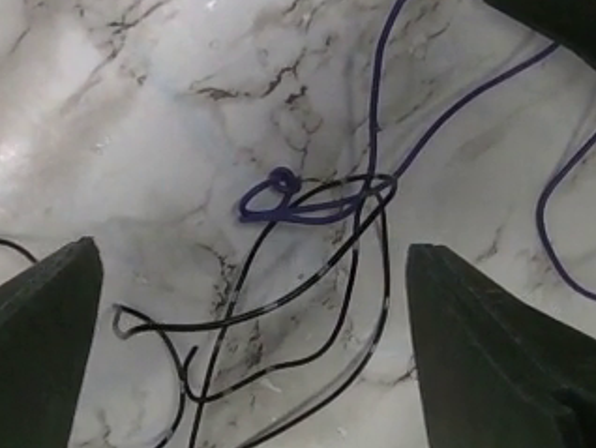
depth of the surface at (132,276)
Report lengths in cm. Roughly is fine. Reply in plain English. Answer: Close to 19 cm.
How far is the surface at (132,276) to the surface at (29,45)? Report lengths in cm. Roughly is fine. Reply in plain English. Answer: About 6 cm.
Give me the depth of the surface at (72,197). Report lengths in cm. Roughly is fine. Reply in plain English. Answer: Looks like 19 cm.
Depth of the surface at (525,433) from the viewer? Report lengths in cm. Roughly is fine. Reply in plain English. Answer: Somewhere near 8 cm.
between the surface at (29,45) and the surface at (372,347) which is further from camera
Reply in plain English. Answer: My answer is the surface at (372,347).
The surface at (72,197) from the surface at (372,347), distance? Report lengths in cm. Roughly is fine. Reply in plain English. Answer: It comes to 9 cm.
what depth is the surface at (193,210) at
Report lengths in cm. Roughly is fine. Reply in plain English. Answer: About 20 cm.
